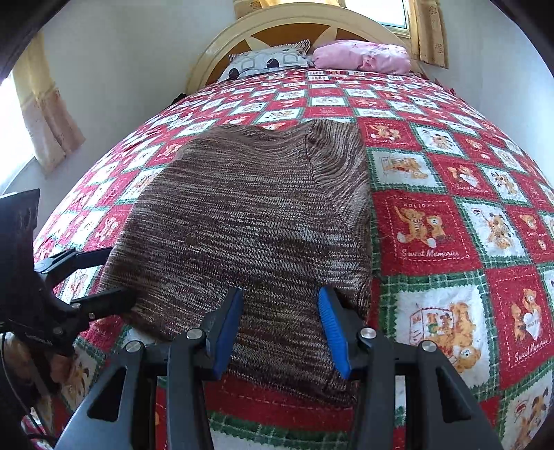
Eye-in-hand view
The distance from the camera to point (192, 246) is 0.13 meters.
Weighing point (194, 238) against point (99, 225) for camera distance, the nearer is point (194, 238).
Of point (298, 79) and point (327, 387), nearest the camera position is point (327, 387).
The picture puts point (277, 330) at a depth of 0.10 meters.
The distance from the camera to point (197, 284) is 0.12 meters.
The real-world distance between point (298, 79) and point (197, 284) is approximately 0.84 meters.
